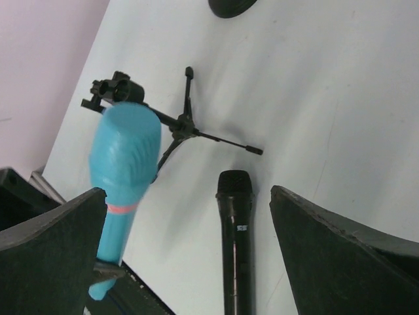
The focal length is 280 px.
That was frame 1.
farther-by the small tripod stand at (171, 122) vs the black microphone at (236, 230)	58 millimetres
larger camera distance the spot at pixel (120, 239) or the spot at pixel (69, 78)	the spot at pixel (69, 78)
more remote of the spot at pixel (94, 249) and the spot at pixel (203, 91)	the spot at pixel (203, 91)
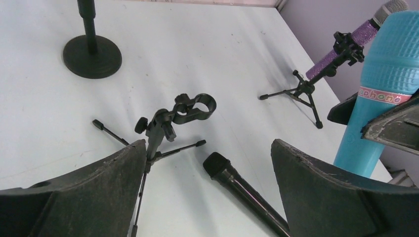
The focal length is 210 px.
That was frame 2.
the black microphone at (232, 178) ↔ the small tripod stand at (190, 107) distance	198 millimetres
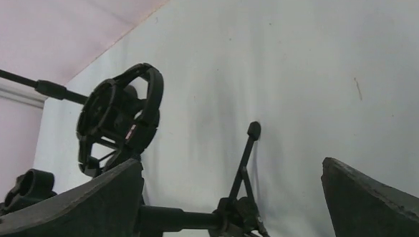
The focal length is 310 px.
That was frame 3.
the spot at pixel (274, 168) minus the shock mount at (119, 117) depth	109 millimetres
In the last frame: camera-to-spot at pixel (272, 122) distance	353 millimetres
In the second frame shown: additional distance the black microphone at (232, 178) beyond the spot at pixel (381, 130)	219 millimetres
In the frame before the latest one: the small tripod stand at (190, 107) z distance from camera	249 millimetres
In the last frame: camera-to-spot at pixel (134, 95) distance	241 millimetres
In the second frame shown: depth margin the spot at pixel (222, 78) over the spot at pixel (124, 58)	77 millimetres
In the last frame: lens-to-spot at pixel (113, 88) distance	239 millimetres
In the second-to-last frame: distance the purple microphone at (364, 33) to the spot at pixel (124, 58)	543 millimetres
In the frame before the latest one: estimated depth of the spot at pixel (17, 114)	351 millimetres
